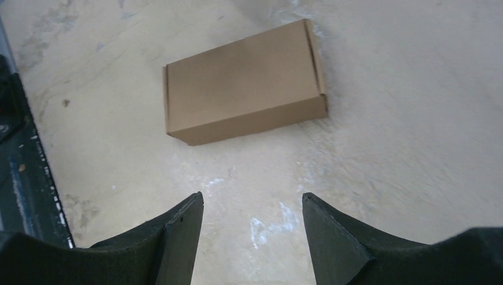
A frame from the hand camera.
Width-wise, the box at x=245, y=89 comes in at 10.6 cm.
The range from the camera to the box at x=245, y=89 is 27.5 cm.
